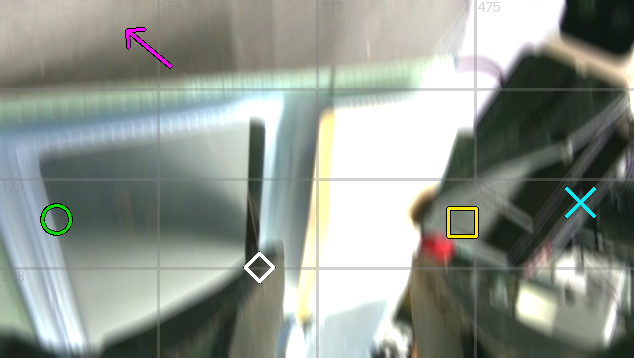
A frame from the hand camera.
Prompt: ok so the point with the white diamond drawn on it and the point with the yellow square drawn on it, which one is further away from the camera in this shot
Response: The point with the yellow square drawn on it sits farther back.

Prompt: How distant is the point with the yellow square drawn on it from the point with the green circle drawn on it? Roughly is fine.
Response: approx 152 mm

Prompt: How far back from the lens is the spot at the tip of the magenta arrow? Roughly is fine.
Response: About 134 mm.

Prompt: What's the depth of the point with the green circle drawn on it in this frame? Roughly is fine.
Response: Estimated at 94 mm.

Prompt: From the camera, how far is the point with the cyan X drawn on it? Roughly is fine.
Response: The camera is 211 mm from the point with the cyan X drawn on it.

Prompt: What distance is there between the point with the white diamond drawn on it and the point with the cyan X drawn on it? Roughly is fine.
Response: Roughly 169 mm.

